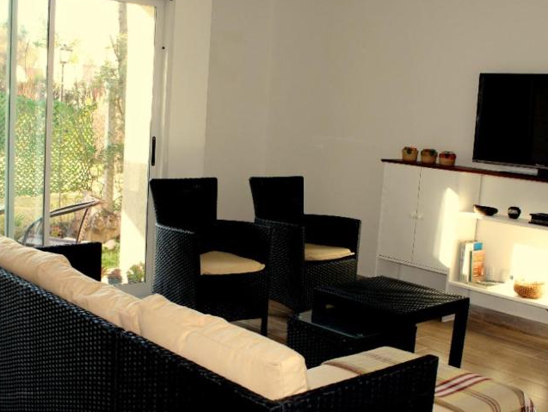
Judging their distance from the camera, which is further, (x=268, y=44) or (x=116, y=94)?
(x=268, y=44)

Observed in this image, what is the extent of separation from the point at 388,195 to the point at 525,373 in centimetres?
185

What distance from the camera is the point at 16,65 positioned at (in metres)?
4.66

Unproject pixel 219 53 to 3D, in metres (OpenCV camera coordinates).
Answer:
(-0.48, -1.35, 6.69)

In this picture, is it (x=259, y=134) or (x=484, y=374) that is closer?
(x=484, y=374)

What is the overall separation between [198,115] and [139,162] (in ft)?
1.87

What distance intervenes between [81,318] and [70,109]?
9.30ft

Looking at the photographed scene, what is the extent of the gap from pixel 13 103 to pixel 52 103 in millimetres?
272

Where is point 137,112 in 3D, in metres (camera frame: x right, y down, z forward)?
(-0.99, -0.68, 5.41)

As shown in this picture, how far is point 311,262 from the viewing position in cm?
507

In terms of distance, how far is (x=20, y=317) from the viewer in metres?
2.83

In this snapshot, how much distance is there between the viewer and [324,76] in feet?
21.9

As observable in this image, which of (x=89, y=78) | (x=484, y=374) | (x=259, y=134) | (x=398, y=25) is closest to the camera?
(x=484, y=374)

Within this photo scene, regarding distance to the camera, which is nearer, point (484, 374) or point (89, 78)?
point (484, 374)

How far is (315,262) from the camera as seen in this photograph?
5.08 metres

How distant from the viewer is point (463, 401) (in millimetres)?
2711

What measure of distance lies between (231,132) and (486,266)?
2639 mm

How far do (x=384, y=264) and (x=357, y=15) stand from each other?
83.0 inches

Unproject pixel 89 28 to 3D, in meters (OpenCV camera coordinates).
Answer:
(-1.25, -1.19, 5.04)

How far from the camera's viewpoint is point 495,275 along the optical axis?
5.50 metres

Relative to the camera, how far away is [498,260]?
18.2 ft

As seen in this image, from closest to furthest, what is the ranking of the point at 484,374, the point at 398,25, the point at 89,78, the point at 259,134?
the point at 484,374 → the point at 89,78 → the point at 398,25 → the point at 259,134

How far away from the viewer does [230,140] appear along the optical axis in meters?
6.93
